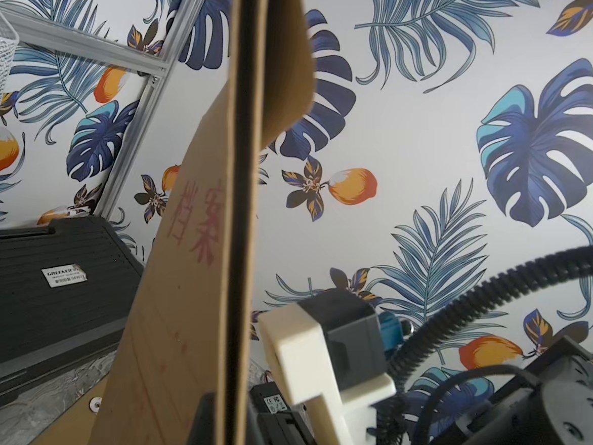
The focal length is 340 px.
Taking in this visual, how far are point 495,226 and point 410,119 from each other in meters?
0.233

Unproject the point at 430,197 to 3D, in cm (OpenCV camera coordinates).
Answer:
(24.0, -4.5, 70.3)

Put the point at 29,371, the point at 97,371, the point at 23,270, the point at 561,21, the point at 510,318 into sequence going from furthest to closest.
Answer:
the point at 510,318 → the point at 561,21 → the point at 97,371 → the point at 23,270 → the point at 29,371

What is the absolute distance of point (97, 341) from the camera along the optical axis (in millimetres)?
480

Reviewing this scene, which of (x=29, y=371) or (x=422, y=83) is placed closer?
(x=29, y=371)

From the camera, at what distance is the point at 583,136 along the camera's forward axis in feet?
2.101

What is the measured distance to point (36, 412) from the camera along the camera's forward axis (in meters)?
0.408

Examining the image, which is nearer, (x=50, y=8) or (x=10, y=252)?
(x=50, y=8)

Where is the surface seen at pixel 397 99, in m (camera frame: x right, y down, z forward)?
(0.177, -0.213, 0.680)

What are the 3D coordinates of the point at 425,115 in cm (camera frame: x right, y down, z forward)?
(22.3, -18.1, 67.6)

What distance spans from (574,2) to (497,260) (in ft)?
1.282

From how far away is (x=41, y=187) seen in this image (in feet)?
2.064

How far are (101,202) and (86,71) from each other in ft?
1.209

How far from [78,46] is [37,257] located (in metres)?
0.334

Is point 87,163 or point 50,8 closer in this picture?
point 50,8

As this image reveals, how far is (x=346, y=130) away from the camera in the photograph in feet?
2.323

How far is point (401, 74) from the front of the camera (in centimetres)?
67.0

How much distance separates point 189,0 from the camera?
0.699 m

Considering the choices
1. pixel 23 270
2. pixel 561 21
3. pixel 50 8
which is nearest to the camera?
pixel 50 8

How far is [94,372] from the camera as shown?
0.506 metres

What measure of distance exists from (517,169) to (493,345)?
0.308 metres

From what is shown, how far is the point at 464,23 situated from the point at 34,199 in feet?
2.857

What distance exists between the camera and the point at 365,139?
70.5 centimetres
